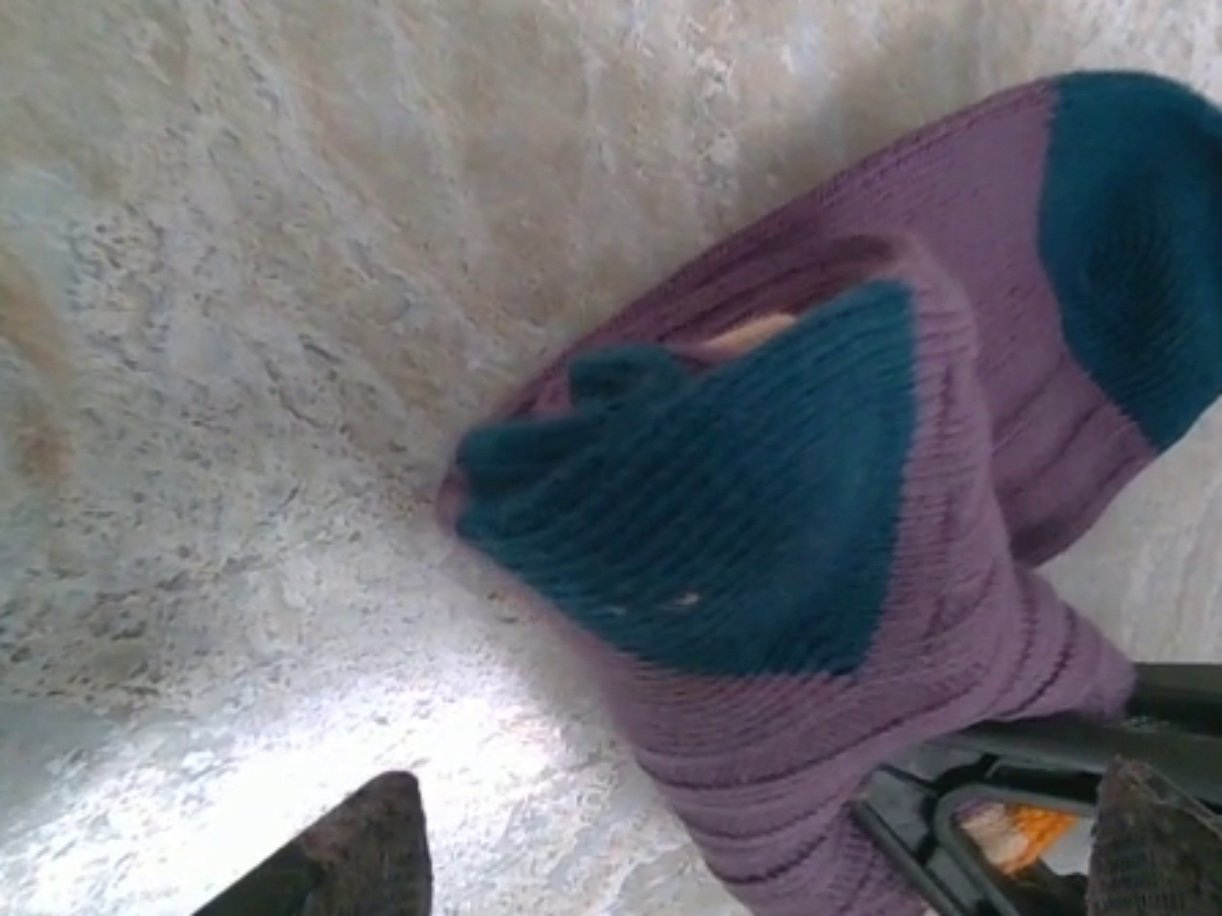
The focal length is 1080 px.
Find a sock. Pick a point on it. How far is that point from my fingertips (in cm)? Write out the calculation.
Where the fingertips would meet: pixel (763, 827), depth ≈ 9.6 cm
Sock: pixel (761, 534), depth ≈ 11.3 cm
Forward = object depth − fingertip depth = 11.3 − 9.6 = 1.7 cm
Right of the fingertips ≈ 0.0 cm
Down from the fingertips ≈ -2.5 cm
Straight-line distance = √(forward² + right² + down²) = √(1.7² + 0.0² + (-2.5)²) = 3.0 cm
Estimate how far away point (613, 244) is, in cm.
13.8
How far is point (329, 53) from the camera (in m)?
0.114
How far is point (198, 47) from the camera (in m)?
0.106
